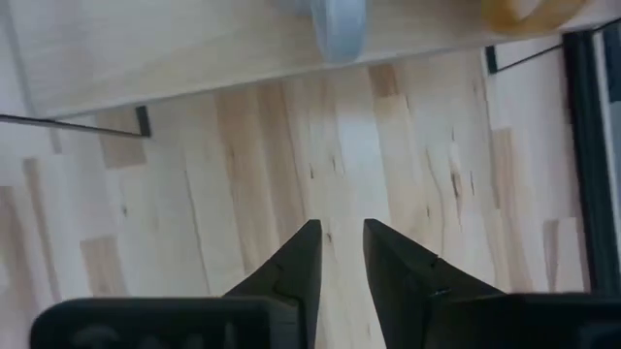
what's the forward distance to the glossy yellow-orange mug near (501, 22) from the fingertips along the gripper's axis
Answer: 10.1 cm
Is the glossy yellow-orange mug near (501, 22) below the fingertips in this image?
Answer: No
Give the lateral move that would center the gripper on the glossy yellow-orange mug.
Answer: Right: 9.8 cm
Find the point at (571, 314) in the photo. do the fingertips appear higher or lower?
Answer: Higher
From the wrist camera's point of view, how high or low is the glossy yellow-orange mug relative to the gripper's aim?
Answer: Up: 7.5 cm
